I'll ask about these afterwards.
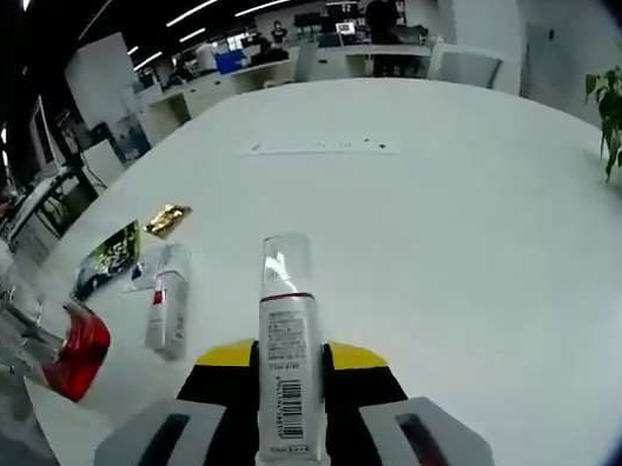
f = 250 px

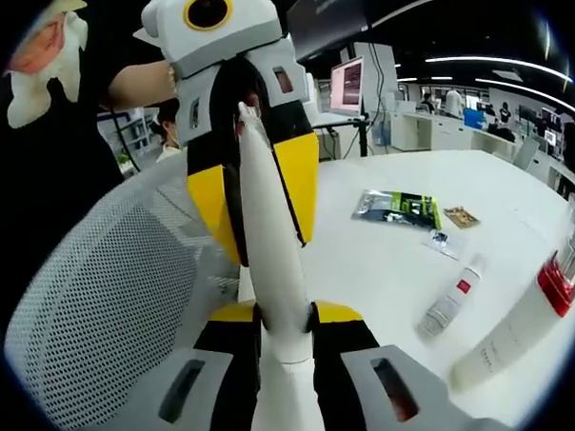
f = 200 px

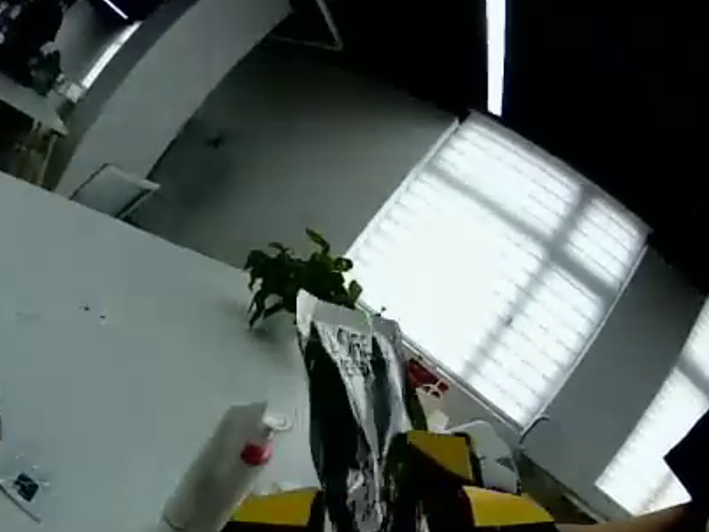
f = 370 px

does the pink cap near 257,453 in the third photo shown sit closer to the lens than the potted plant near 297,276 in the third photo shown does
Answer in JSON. {"result": true}
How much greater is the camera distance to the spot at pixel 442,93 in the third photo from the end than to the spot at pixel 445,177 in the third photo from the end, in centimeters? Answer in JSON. {"result_cm": 27.7}
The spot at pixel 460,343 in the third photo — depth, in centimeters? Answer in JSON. {"result_cm": 241.5}
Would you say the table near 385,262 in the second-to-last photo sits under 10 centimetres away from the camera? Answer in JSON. {"result": false}
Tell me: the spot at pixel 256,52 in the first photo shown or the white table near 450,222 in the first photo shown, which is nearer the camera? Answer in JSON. {"result": "white table near 450,222 in the first photo shown"}
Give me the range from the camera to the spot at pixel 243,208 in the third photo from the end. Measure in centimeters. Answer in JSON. {"result_cm": 31.1}
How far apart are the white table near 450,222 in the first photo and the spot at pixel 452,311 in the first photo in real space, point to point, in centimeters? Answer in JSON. {"result_cm": 10.2}
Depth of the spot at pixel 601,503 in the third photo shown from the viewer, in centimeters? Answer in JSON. {"result_cm": 175.7}
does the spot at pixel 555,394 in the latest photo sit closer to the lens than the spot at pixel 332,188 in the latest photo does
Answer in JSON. {"result": true}
